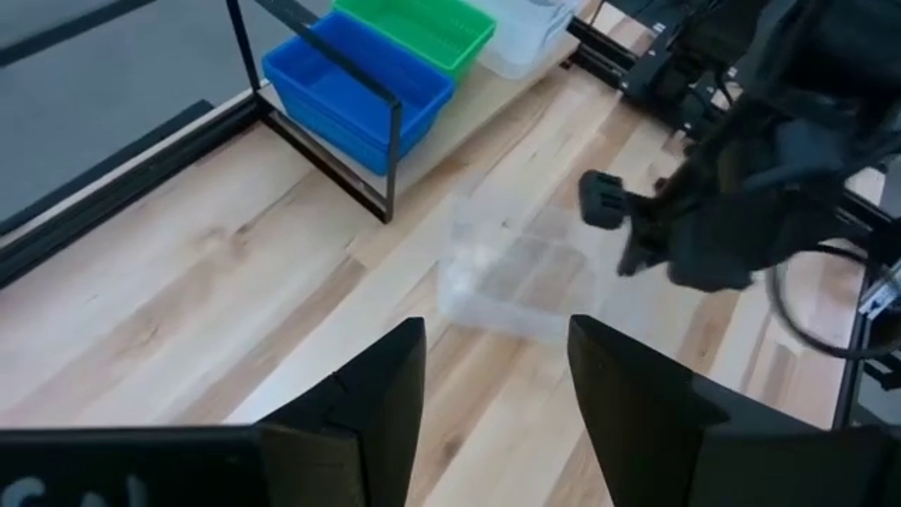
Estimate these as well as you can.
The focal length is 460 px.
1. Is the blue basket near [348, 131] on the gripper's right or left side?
Left
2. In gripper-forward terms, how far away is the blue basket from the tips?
About 34.7 cm
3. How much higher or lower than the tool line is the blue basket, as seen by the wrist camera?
2.1 cm up
